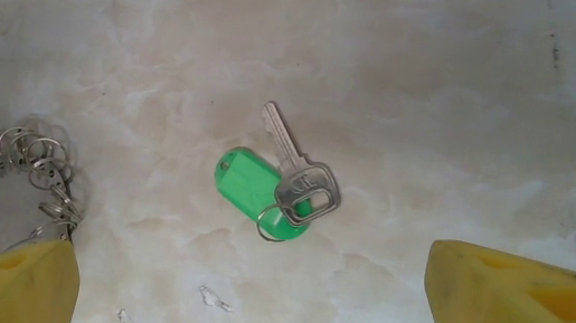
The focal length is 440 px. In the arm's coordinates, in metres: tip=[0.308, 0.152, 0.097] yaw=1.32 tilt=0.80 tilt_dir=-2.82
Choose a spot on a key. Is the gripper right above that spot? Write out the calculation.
Key: pixel (319, 182)
Where the gripper would land: (361, 227)
Error right in the picture ≈ -0.016 m
Error up in the picture ≈ 0.018 m
Picture right, in the arm's axes = (cos(yaw), sin(yaw)) = (cos(1.32), sin(1.32)) = (0.248, 0.969)
Picture up, in the arm's axes = (-sin(yaw), cos(yaw)) = (-0.969, 0.248)
Move = error right * picture right + error up * picture up = -0.016 * (0.248, 0.969) + 0.018 * (-0.969, 0.248) = (-0.021, -0.011) m
Goal = tip + move = (0.308, 0.152) + (-0.021, -0.011) = (0.287, 0.141) m
Length of the move = sqrt((-0.021)^2 + (-0.011)^2) = 0.024 m
Lined up (within 0.02 m)? 0.024 >= 0.02, so no
